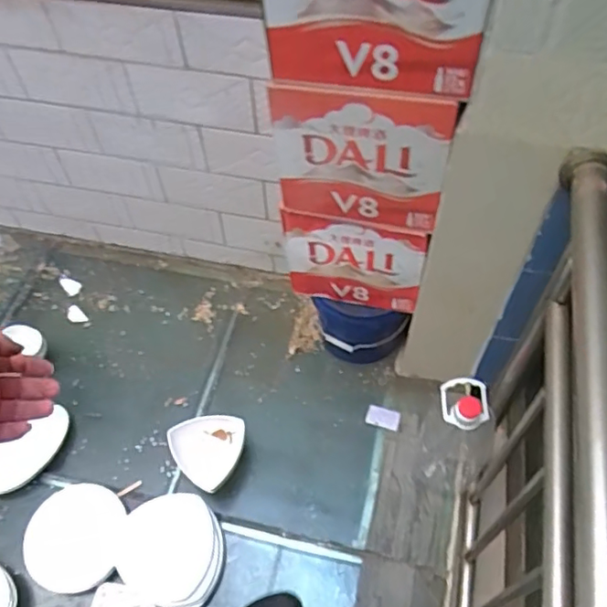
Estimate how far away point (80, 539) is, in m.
1.329
